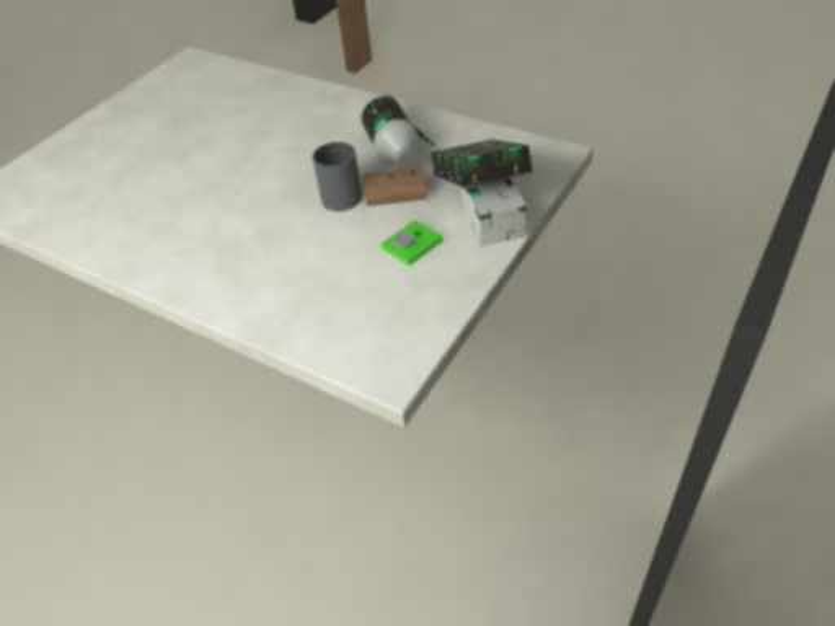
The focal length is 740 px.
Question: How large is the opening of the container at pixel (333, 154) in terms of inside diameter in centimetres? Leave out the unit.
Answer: 5.6

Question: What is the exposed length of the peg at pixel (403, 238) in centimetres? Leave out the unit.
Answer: 0.9

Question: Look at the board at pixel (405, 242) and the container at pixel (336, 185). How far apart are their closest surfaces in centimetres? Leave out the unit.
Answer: 9.7

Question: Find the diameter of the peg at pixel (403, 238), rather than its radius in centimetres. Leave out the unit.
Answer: 2.7

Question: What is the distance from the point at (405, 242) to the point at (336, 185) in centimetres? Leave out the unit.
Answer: 14.0

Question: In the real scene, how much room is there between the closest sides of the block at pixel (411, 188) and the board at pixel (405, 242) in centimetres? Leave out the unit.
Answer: 5.5

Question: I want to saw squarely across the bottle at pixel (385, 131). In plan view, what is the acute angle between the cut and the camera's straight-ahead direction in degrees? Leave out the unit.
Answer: 72

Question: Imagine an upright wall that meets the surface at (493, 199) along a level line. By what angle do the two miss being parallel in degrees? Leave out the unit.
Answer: 90

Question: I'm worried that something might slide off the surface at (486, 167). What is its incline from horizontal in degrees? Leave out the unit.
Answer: 61

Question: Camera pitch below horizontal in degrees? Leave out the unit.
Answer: 46

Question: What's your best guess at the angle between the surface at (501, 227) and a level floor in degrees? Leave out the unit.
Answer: 90

